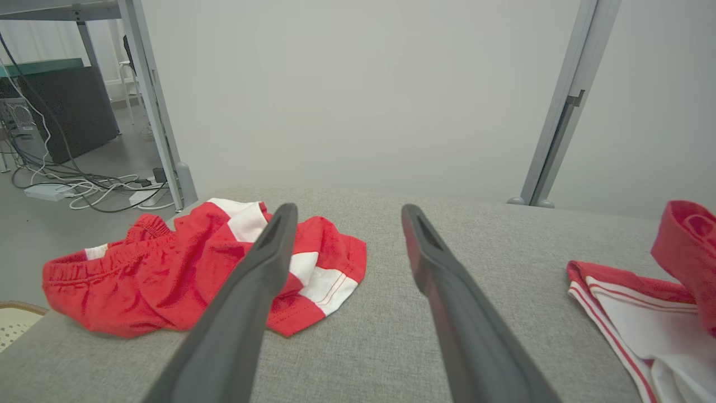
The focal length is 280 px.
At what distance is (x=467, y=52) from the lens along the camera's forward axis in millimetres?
563

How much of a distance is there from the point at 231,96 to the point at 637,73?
911 millimetres

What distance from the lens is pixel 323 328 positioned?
21.3cm

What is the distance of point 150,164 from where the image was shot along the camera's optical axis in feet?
4.495

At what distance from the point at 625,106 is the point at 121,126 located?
270.4 cm

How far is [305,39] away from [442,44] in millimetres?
300

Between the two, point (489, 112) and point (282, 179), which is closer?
point (489, 112)

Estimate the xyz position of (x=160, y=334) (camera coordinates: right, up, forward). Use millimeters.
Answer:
(-156, -110, 209)

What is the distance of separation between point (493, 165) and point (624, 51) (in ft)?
1.072

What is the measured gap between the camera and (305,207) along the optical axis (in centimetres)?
38.6

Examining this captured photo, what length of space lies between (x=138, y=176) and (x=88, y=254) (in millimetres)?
1248

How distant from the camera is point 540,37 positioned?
0.526 m

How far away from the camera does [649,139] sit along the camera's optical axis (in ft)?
1.866

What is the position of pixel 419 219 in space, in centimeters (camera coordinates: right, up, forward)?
(2.1, -0.9, 9.5)

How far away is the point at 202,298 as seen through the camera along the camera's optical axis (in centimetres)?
21.7

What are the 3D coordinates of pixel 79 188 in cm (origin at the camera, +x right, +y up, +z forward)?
(-125.3, 3.1, 117.0)

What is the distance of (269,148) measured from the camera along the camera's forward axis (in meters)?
0.759

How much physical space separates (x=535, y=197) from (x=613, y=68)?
317 mm

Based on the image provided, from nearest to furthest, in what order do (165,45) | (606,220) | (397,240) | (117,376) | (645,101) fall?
(117,376)
(397,240)
(606,220)
(645,101)
(165,45)

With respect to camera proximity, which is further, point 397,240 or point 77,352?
point 397,240

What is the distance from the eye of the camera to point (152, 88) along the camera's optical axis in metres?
0.758

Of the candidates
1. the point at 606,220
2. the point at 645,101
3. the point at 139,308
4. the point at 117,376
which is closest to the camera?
the point at 117,376

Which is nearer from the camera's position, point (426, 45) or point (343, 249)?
point (343, 249)
